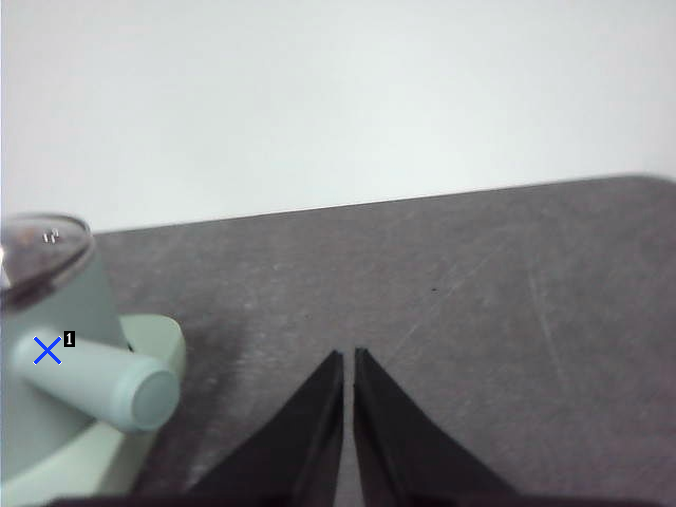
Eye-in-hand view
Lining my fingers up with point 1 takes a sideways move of 14.1 cm left.
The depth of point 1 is 22.4 cm.
